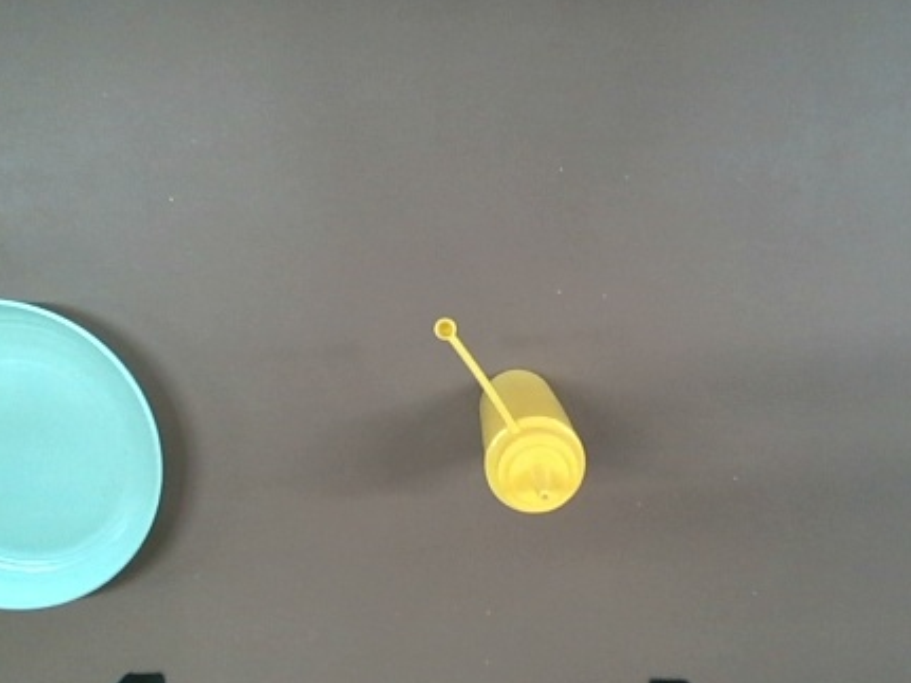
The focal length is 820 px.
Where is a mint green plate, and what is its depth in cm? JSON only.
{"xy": [1, 447], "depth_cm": 52.2}
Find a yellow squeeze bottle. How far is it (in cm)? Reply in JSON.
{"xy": [531, 442], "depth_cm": 37.6}
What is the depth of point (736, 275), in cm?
50.8
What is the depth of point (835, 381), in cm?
52.0
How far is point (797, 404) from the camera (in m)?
0.52
